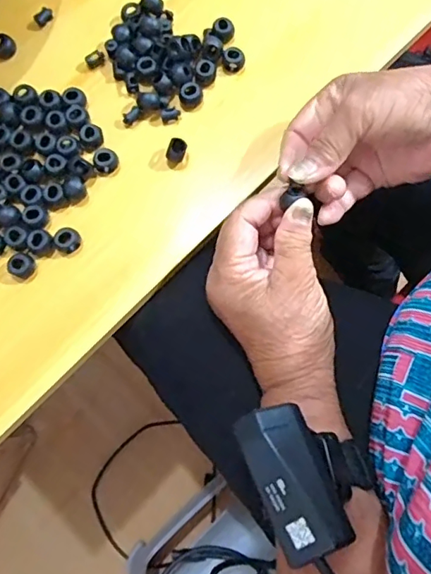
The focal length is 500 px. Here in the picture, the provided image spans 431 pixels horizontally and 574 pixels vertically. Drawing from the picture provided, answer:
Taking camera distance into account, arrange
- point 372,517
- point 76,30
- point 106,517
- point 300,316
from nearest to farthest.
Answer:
point 372,517 → point 300,316 → point 76,30 → point 106,517

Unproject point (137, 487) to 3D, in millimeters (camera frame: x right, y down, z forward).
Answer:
(-124, 320, 830)

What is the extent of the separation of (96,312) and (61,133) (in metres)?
0.135

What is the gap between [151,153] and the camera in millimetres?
377

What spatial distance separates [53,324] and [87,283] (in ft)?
0.117

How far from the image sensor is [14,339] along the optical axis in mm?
358

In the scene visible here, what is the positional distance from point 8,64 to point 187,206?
0.183 meters

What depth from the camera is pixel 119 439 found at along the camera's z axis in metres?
0.839

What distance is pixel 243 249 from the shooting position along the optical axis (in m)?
0.318

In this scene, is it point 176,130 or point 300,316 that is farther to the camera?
point 176,130

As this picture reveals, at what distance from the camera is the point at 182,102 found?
379mm

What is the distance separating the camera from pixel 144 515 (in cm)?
83.4

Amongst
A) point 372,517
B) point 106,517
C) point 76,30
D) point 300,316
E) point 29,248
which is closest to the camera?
point 372,517

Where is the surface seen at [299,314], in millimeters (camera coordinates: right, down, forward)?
(50, 16, 298)

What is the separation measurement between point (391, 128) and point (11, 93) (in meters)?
0.280

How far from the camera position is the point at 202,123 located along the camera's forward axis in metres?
0.381

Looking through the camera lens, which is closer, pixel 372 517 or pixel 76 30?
pixel 372 517

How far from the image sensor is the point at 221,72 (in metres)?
0.387

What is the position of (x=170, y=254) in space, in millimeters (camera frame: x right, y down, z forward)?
(-32, -23, 364)

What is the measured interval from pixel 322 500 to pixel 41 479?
2.327 feet

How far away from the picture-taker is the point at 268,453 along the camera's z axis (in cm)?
24.3

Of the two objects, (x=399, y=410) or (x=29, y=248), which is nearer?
(x=399, y=410)

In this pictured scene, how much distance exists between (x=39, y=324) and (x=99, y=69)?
20.0 centimetres
